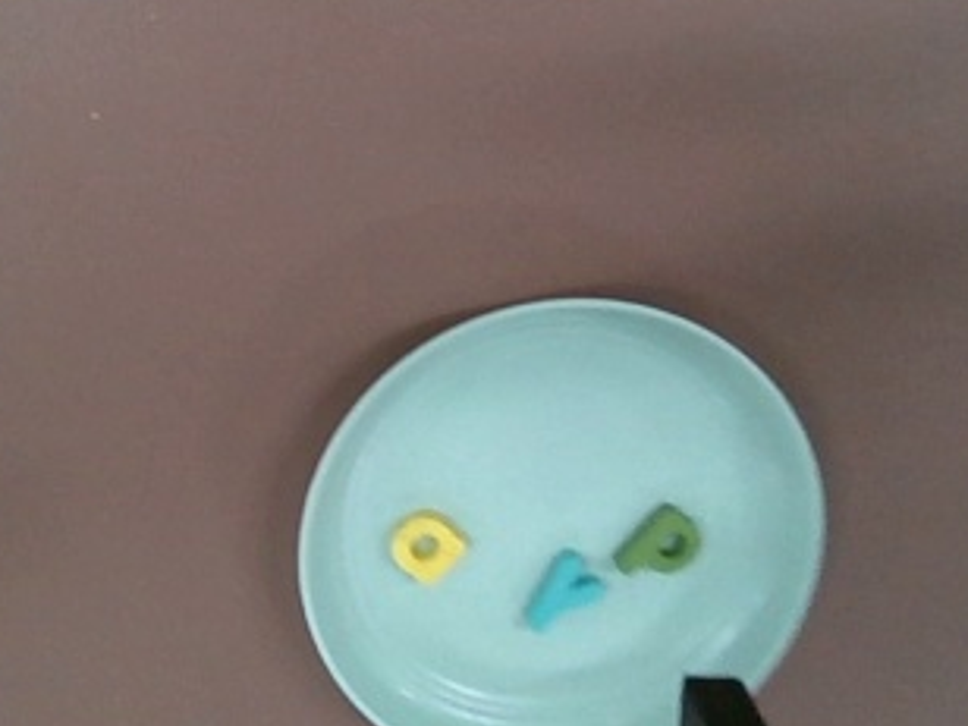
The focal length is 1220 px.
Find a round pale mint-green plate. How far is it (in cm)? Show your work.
Pixel: (548, 419)
Edges: (350, 694), (768, 381)
Size in the image = √((768 - 350)² + (694 - 381)²) = 522 px
Physical size ≈ 19.7 cm
Distance from the camera = focal length · physical size / size in the image = 1220 · 19.7 / 522 = 46.0 cm
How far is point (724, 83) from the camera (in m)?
0.438
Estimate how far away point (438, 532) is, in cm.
46.1
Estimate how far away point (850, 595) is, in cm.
49.2
